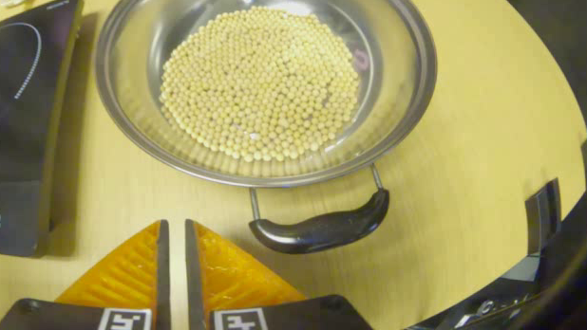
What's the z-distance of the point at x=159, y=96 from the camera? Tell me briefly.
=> I'd say 25.7 cm.
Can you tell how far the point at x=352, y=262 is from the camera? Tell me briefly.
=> About 23.2 cm from the camera.
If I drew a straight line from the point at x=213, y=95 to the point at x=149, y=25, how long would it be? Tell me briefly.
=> roughly 10.3 cm
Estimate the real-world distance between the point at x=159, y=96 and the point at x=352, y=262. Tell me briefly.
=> Best guess: 24.0 cm.
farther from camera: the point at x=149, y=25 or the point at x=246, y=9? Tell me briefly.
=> The more distant is the point at x=246, y=9.
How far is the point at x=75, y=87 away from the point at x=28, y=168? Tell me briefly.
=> About 14.6 cm, straight-line.
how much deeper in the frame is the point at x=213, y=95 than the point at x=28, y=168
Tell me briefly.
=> Depth difference is 9.8 cm.
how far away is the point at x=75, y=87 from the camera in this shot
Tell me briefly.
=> Approximately 25.9 cm.
